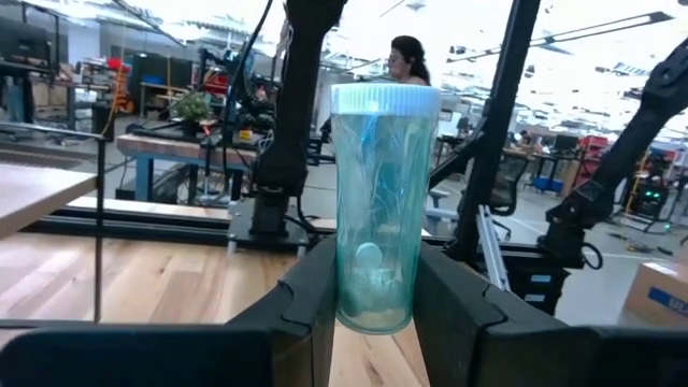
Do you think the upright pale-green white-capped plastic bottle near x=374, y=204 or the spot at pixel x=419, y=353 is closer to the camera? The upright pale-green white-capped plastic bottle near x=374, y=204.
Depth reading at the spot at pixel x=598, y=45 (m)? 4.19 meters.
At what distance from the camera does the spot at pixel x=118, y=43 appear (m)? 4.25 meters.
